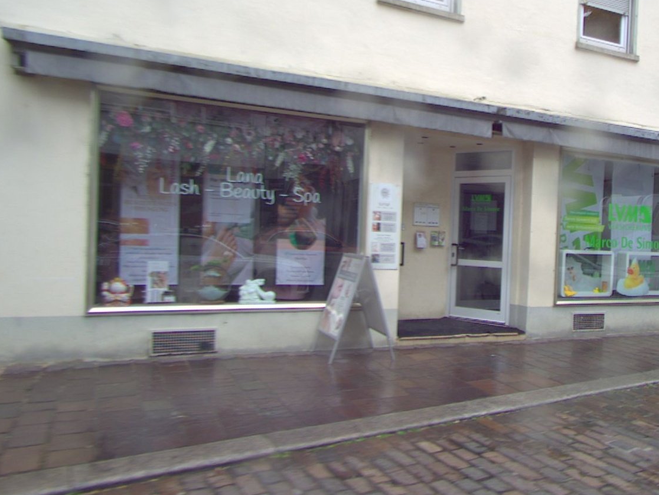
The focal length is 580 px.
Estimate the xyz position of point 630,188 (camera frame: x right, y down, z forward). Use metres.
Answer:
(4.87, -0.92, 8.83)

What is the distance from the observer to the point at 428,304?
28.6 ft

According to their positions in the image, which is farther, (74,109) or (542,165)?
(542,165)

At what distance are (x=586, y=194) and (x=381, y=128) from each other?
12.1 feet

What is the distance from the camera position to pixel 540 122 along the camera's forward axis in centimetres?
742

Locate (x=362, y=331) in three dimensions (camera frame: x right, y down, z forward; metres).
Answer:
(0.41, 0.97, 7.05)

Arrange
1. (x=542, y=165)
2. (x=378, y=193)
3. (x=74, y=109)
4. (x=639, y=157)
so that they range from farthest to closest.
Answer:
(x=639, y=157), (x=542, y=165), (x=378, y=193), (x=74, y=109)

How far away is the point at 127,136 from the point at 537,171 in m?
5.14

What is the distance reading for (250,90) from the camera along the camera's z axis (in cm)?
635

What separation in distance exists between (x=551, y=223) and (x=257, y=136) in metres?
4.11

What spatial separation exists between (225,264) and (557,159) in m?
4.64

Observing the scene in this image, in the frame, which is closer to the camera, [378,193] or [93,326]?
[93,326]

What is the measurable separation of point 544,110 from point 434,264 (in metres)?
2.70

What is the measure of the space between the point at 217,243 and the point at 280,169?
113cm

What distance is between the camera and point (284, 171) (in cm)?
708

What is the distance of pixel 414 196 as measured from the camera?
28.1 feet

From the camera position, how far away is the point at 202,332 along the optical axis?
21.8 ft

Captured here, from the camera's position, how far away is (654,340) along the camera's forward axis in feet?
27.7

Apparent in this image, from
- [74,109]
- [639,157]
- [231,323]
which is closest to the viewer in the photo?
[74,109]

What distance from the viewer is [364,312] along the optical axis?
7.02 m

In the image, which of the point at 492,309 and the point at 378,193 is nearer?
the point at 378,193

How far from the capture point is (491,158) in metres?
9.87

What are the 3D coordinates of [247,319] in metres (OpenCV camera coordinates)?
(-0.88, 0.76, 6.64)
